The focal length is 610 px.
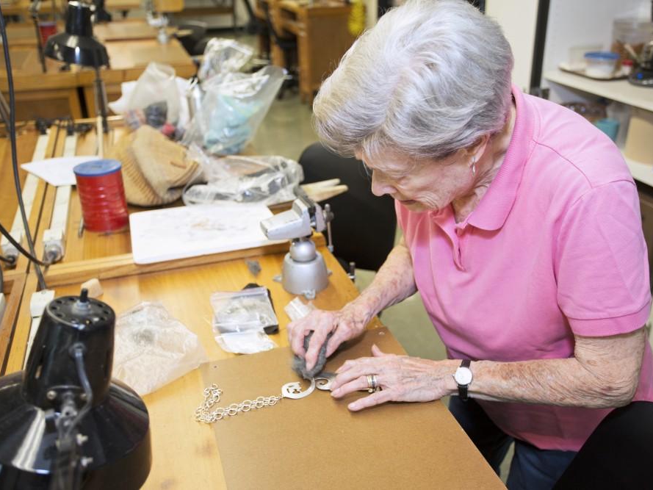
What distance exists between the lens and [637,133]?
2454mm

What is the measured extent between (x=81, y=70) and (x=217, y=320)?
2386 millimetres

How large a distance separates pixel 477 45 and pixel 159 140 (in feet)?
4.28

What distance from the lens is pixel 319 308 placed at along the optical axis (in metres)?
1.32

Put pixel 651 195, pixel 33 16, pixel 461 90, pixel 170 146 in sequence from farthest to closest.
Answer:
pixel 33 16, pixel 651 195, pixel 170 146, pixel 461 90

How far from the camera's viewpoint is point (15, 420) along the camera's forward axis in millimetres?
517

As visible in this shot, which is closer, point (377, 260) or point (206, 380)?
point (206, 380)

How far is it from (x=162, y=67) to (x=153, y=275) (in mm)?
1265

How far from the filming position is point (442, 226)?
1167 millimetres

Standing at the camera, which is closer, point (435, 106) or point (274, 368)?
point (435, 106)

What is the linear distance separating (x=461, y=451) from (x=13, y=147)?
91cm

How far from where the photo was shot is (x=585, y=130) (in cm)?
102

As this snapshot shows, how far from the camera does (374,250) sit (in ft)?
6.87

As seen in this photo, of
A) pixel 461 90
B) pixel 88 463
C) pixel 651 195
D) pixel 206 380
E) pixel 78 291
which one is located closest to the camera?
pixel 88 463

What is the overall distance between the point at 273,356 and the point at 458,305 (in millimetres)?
367

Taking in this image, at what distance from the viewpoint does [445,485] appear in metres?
0.85

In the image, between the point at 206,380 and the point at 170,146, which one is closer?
the point at 206,380

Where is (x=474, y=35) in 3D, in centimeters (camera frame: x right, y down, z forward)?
(21, -29, 85)

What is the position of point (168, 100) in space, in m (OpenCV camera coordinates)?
(-0.59, -0.54, 2.32)

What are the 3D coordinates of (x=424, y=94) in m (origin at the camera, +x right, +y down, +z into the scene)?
(0.14, -0.21, 0.85)

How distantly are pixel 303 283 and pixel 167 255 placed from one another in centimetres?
34

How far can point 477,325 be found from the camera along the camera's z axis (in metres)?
1.16

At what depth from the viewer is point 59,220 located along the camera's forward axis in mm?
1700
